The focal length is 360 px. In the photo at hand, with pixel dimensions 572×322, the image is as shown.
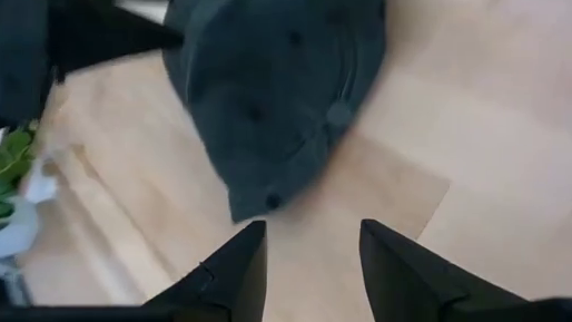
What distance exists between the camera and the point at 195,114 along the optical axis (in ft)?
0.885

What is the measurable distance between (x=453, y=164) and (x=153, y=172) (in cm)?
28.1

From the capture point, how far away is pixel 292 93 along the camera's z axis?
0.839 ft

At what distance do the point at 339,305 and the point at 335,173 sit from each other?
8.6cm

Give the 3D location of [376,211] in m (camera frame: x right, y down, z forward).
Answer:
(0.056, 0.031, 0.225)

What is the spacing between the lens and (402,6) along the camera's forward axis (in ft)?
0.774

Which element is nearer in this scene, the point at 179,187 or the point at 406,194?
the point at 406,194

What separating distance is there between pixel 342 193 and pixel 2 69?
0.622 feet

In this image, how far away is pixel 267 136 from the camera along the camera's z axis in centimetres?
26.2

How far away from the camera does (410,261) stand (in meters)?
0.074

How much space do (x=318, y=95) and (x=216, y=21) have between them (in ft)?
0.274

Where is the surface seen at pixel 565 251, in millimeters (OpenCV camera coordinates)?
(131, 42, 171)

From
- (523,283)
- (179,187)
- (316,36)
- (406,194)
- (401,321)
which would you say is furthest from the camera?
(179,187)

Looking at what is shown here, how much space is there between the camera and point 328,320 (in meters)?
0.233

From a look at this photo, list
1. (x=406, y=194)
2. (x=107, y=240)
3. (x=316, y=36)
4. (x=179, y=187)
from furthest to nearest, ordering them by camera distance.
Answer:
(x=107, y=240), (x=179, y=187), (x=316, y=36), (x=406, y=194)

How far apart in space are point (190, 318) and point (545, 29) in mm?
223

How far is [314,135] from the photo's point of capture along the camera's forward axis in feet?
0.811

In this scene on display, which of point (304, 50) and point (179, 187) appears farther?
point (179, 187)

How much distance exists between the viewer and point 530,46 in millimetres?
192

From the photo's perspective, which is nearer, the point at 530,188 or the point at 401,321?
the point at 401,321

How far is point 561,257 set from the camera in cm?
17.2

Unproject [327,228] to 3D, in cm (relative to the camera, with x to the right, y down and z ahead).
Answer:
(2.8, 4.6, 24.3)

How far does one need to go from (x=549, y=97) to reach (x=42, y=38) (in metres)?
0.231
